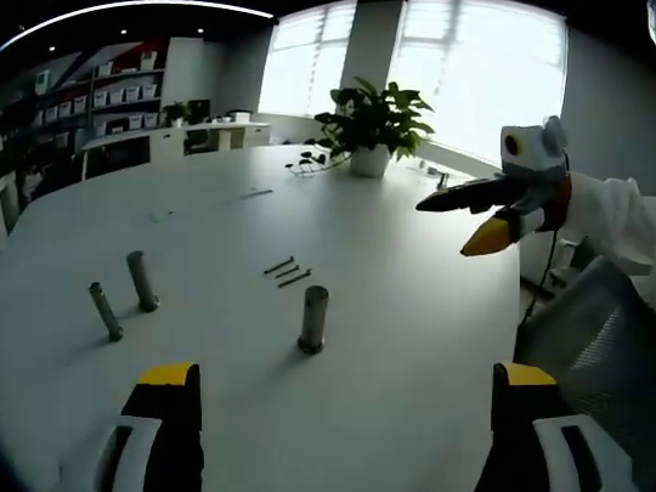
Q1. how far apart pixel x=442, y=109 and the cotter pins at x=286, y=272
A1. 249.5 cm

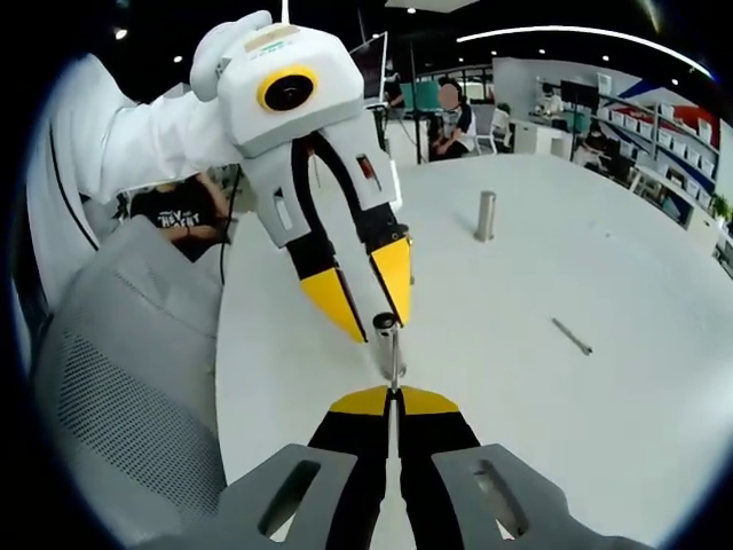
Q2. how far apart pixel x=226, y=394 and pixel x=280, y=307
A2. 11.1 cm

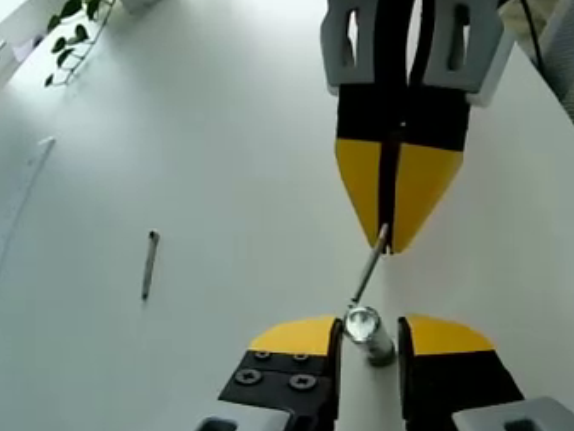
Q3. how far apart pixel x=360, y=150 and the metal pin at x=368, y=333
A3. 6.9 cm

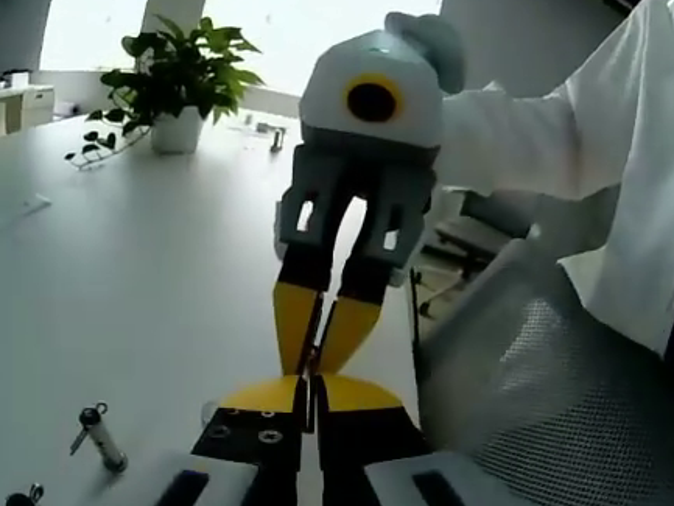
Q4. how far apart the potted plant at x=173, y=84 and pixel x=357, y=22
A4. 193.8 cm

